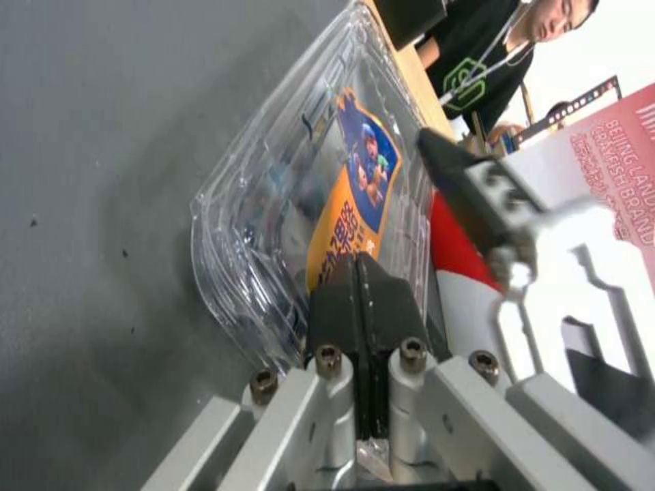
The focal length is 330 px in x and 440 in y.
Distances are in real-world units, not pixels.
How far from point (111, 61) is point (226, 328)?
75 mm

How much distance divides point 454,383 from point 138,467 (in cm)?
7.8

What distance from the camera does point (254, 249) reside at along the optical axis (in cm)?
13.1

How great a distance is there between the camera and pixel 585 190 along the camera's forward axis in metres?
0.27

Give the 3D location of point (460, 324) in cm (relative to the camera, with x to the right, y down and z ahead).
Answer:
(12.7, 5.1, 30.3)

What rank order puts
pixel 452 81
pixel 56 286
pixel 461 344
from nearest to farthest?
pixel 56 286 → pixel 461 344 → pixel 452 81

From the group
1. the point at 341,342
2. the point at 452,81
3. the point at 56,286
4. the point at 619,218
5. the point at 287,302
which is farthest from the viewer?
the point at 452,81

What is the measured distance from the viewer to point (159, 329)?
94 mm

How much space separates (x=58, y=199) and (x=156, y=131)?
0.04 meters

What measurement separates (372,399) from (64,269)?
87 mm

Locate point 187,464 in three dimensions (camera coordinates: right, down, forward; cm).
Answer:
(-2.9, 3.4, 7.1)

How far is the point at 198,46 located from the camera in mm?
139

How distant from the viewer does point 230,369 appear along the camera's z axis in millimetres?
112

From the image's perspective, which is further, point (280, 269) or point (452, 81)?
point (452, 81)

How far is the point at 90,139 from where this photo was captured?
0.303 ft

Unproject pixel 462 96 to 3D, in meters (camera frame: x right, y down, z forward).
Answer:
(0.737, -0.603, 1.723)

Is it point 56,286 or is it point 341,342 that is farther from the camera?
point 341,342

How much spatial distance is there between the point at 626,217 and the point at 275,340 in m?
0.27

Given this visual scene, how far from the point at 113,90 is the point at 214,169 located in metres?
0.04

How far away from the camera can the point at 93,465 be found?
0.244 feet

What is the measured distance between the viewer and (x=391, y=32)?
18.55 inches

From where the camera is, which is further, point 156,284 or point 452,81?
point 452,81

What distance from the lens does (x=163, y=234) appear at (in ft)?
0.34
